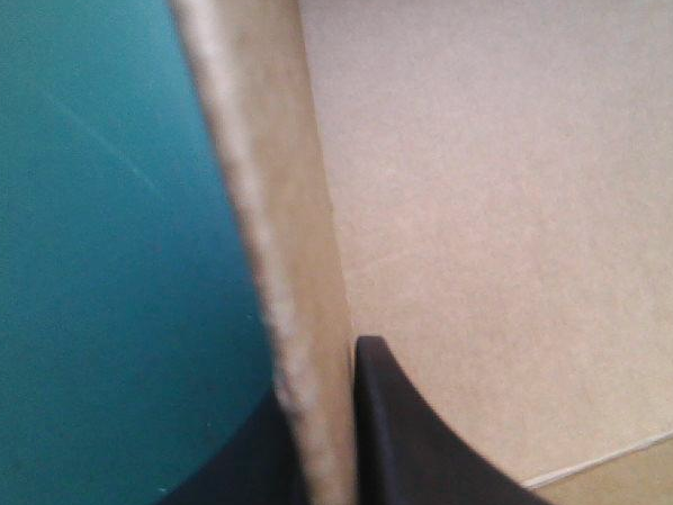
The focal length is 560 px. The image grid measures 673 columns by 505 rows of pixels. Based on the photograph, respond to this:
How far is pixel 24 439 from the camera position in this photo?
0.227m

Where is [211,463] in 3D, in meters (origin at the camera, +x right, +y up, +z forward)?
(-0.016, -0.027, 0.074)

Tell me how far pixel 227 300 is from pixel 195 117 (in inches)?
2.89

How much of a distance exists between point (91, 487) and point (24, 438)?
3.3cm

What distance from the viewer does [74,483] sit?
0.747ft

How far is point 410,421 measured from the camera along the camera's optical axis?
0.274ft

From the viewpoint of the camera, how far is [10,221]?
0.222 metres

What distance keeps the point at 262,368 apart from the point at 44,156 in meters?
0.120

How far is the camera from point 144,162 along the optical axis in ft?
0.717

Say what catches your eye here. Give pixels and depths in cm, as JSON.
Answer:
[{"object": "teal-green cover", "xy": [106, 270], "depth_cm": 22.2}]

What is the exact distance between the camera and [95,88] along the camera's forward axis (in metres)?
0.218

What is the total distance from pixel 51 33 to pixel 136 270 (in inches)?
3.89

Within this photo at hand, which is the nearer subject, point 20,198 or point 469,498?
point 469,498

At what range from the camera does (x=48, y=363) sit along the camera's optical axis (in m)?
0.224

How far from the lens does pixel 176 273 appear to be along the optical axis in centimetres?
22.1

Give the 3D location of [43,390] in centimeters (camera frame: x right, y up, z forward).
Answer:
(-11.6, -5.5, 22.5)

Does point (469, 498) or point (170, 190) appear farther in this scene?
point (170, 190)
